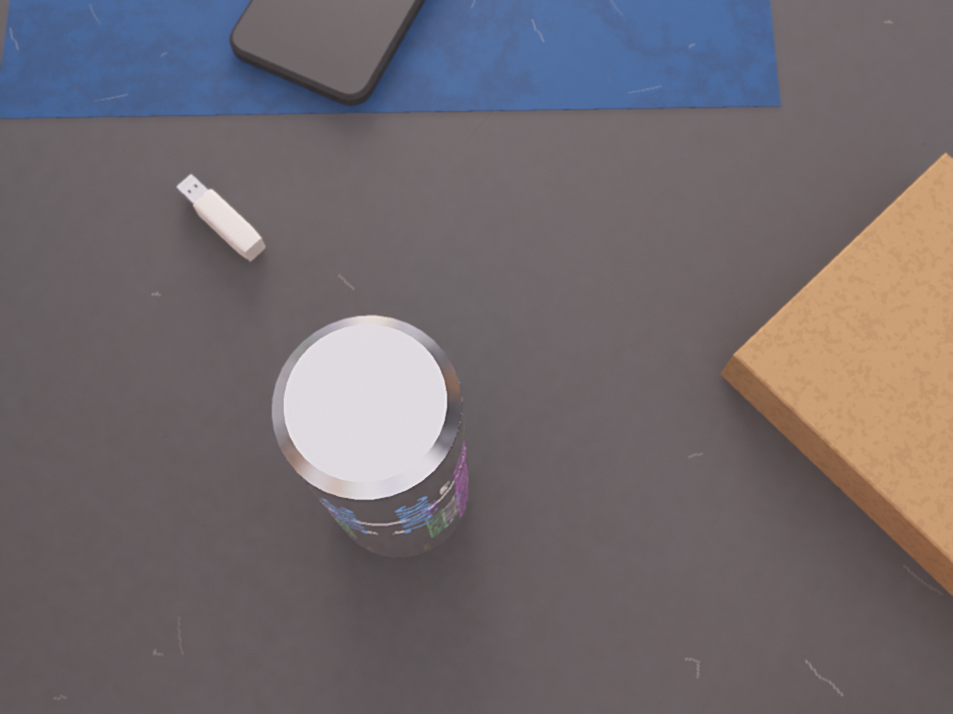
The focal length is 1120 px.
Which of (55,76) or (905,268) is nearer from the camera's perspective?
(905,268)

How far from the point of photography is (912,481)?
1.337 feet

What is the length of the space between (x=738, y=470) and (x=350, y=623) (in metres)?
0.16

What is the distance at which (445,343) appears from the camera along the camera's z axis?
45.4cm

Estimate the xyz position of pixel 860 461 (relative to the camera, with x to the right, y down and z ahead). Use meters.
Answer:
(0.141, 0.038, 0.410)

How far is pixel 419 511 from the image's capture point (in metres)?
0.34

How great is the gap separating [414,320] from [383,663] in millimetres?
136

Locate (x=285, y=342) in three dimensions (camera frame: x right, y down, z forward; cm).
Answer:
(-7.8, -0.6, 45.5)

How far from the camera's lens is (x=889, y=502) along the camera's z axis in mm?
406

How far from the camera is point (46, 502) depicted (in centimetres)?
43.6

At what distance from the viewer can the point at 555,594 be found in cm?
42.4

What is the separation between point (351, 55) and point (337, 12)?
0.074 ft

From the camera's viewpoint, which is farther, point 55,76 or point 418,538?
point 55,76

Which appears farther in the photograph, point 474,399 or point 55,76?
point 55,76

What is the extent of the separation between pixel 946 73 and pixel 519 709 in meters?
0.33

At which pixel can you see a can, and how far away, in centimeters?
(376, 432), 30.5 centimeters

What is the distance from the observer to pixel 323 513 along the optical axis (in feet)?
1.42

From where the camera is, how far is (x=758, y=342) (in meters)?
0.42
